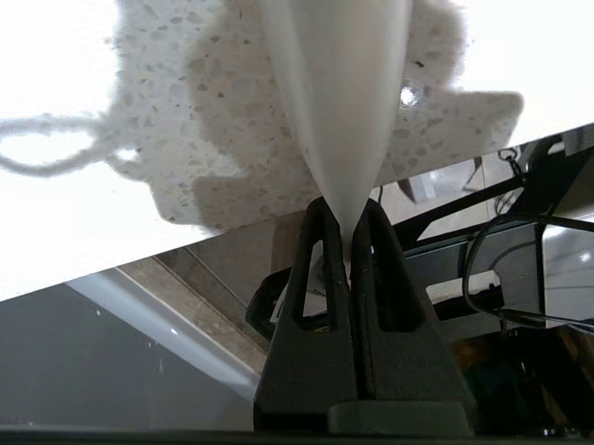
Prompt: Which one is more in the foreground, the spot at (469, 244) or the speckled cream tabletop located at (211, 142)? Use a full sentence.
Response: Of the spot at (469, 244) and the speckled cream tabletop located at (211, 142), the camera is closer to the speckled cream tabletop located at (211, 142).

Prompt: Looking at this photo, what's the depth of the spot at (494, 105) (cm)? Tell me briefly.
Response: The spot at (494, 105) sits 11.9 centimetres from the camera.

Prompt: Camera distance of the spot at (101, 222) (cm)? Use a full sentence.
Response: The distance between the lens and the spot at (101, 222) is 15.1 centimetres.

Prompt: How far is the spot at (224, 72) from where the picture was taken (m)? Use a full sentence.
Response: In this image, the depth of the spot at (224, 72) is roughly 0.111 metres.

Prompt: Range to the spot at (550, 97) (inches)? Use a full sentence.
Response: The range from the camera to the spot at (550, 97) is 4.6 inches.

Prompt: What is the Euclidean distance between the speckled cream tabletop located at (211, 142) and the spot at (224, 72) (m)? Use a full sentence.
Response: The speckled cream tabletop located at (211, 142) and the spot at (224, 72) are 0.024 metres apart.

